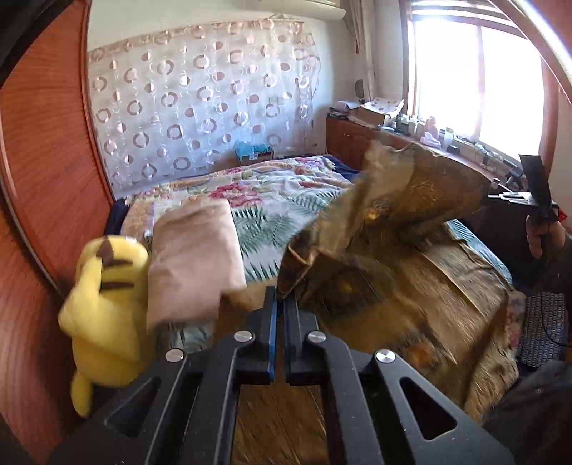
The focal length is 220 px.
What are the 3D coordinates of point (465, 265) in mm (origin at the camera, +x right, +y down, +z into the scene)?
(359, 46, 318)

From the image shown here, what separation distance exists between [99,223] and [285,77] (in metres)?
1.969

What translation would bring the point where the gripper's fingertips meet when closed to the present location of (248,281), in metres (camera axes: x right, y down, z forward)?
(-0.048, 0.025, 0.198)

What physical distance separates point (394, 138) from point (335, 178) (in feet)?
2.531

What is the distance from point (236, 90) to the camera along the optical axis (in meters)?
1.631

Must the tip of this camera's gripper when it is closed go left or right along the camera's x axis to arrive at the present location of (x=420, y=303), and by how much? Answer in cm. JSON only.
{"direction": "right", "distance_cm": 20.6}

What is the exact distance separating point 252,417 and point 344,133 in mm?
2334

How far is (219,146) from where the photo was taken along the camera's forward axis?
1877 millimetres

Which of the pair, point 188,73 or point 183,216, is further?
point 188,73

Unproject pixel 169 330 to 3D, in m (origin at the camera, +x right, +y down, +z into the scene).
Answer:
(-0.152, 0.122, 0.258)

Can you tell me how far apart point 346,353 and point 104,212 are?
45.39 inches

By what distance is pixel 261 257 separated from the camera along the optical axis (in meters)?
0.366

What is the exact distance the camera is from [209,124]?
1.719m

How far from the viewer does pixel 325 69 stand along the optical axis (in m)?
1.788

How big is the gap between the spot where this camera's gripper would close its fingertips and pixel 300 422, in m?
0.156

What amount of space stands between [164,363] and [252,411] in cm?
18.3

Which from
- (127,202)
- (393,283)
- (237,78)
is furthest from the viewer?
(237,78)

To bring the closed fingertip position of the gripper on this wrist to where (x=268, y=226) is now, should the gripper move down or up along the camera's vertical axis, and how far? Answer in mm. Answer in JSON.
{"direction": "up", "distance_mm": 63}

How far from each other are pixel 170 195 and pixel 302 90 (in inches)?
65.63

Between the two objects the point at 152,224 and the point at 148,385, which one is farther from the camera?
the point at 152,224

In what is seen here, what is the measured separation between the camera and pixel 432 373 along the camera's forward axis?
18.5cm

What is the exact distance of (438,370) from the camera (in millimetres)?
186

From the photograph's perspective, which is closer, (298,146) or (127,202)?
(127,202)

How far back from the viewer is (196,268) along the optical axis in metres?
0.321

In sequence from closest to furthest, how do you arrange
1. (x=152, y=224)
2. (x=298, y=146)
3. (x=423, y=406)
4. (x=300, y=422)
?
(x=423, y=406) → (x=300, y=422) → (x=152, y=224) → (x=298, y=146)

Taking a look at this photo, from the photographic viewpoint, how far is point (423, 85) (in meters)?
1.363

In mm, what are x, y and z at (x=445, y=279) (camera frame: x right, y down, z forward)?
(281, 65, 298)
